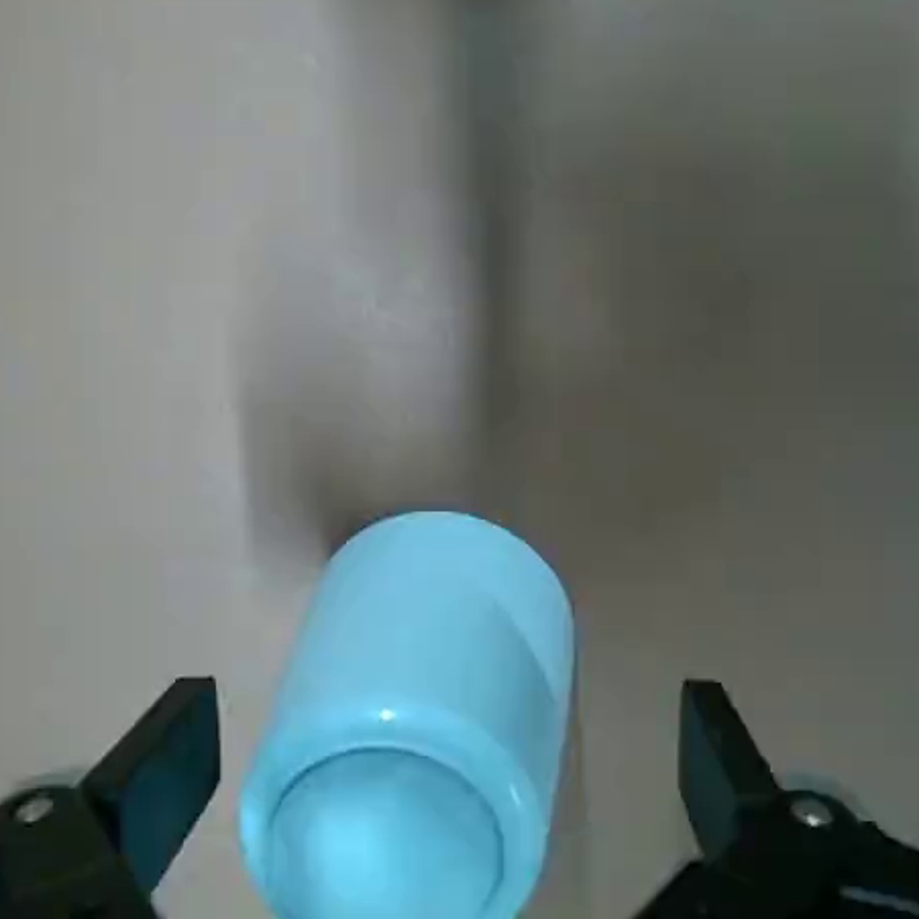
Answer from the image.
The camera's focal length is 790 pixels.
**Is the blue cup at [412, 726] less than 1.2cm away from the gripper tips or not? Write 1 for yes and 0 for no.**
0

